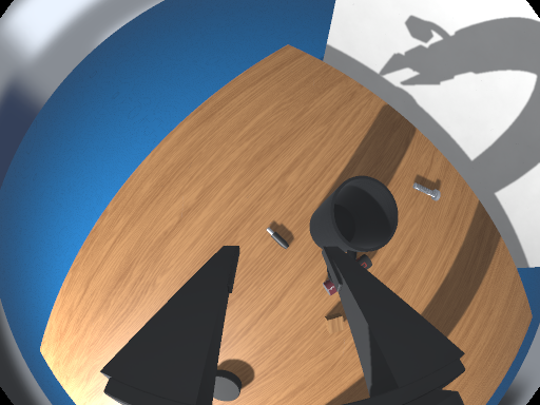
[request] Straight-line distance, gripper fingertips to the mug at <355, 217> (centimetres)?
[reply] 18.5 cm
[request] Straight-line distance, gripper fingertips to the plug at <277, 238> (centimetres)?
[reply] 14.8 cm
[request] Straight-line distance, gripper fingertips to the bolt at <428, 192> (centimetres)?
[reply] 30.3 cm
